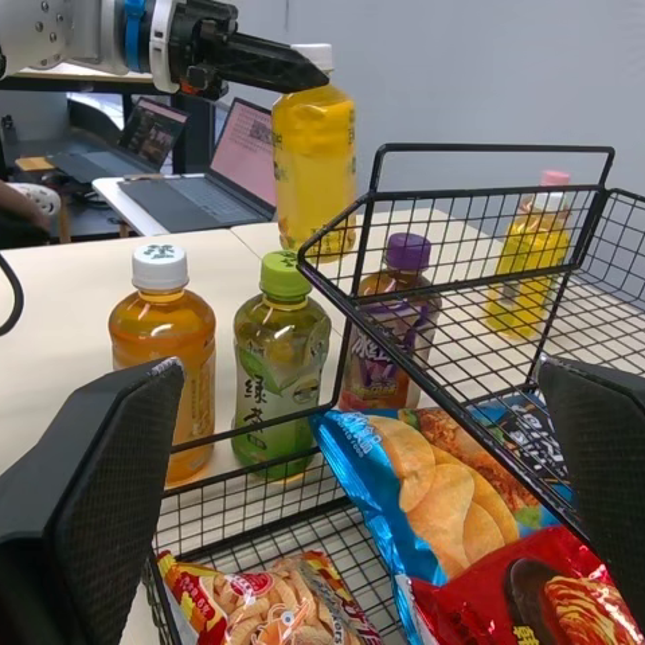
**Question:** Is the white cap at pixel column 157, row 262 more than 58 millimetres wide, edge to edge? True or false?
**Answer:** False

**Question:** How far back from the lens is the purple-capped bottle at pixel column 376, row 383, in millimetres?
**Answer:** 370 millimetres

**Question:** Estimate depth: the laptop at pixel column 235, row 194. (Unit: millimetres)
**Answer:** 1230 millimetres

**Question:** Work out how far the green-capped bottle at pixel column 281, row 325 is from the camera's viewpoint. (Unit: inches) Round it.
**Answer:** 12 inches

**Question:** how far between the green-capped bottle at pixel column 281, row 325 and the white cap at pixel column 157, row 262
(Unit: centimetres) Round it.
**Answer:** 8 centimetres

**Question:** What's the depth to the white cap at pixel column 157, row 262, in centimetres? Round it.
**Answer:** 28 centimetres

